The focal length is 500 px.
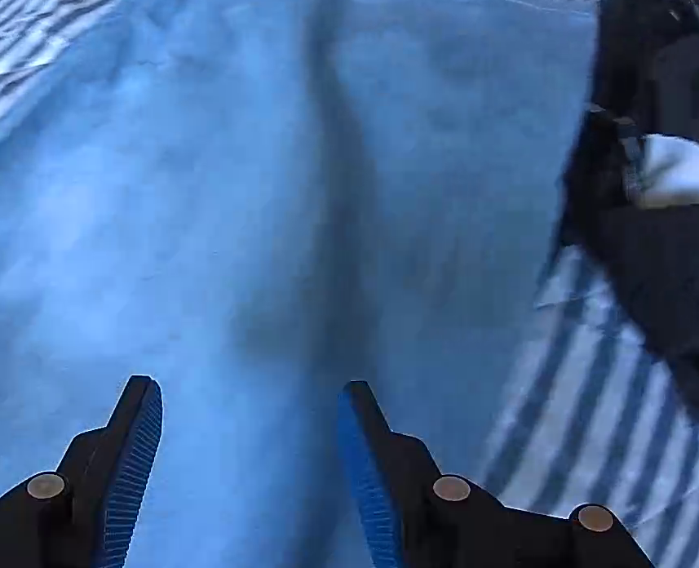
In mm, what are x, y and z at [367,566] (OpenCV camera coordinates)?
(10, 99, 159)

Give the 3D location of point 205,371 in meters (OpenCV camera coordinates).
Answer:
(-0.053, 0.033, 0.182)

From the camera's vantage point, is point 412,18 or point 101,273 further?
point 412,18

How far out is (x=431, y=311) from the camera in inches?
7.92

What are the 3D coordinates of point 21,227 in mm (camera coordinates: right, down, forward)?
(-150, -25, 198)

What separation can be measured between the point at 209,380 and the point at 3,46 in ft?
0.898

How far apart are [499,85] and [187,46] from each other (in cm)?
16.9

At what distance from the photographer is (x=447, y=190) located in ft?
0.729

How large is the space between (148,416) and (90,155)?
0.169 meters

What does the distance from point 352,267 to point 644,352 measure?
14.1 centimetres

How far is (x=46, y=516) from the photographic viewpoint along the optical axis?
64 mm

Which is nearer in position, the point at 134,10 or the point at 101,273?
the point at 101,273

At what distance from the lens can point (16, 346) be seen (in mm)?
176

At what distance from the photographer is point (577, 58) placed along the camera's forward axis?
0.252 meters

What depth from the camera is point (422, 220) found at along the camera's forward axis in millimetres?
216

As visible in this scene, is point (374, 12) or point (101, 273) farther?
point (374, 12)

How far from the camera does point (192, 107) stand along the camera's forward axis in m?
0.230

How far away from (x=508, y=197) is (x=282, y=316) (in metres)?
0.115

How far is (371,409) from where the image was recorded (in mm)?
108

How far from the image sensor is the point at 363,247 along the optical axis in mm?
208
